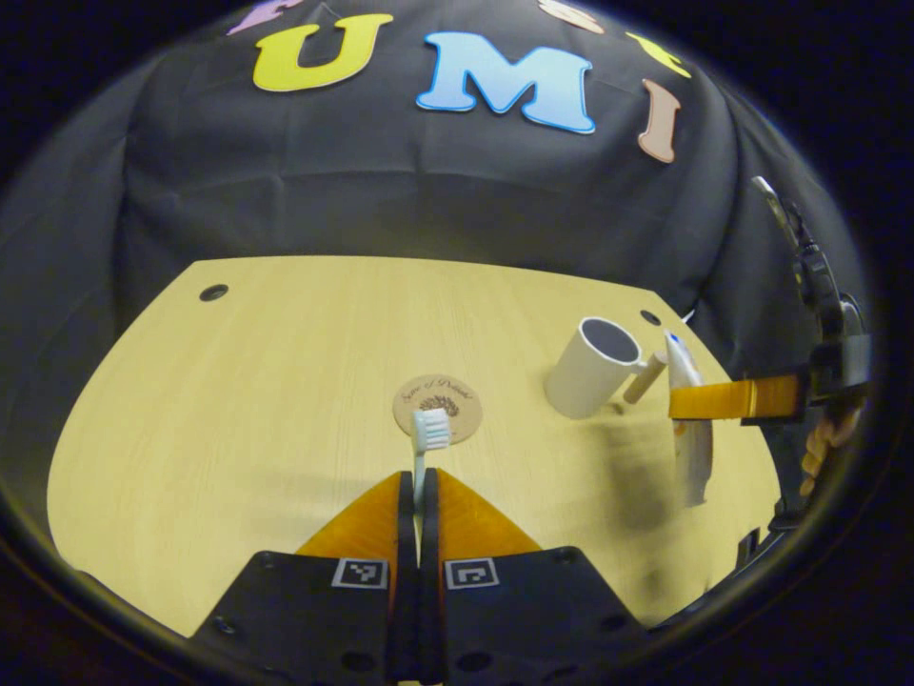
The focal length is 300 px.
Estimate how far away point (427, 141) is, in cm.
51.6
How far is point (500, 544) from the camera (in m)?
0.08
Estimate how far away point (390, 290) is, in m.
0.52
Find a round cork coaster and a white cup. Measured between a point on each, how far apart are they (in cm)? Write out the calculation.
Round cork coaster: at (432, 392), depth ≈ 34.6 cm
White cup: at (602, 355), depth ≈ 27.9 cm
Gap across the image ≈ 18.4 cm
Depth gap = 34.6 − 27.9 = 6.7 cm
Distance = √(gap across the image² + depth gap²) = √(18.4² + 6.7²) = 19.6 cm
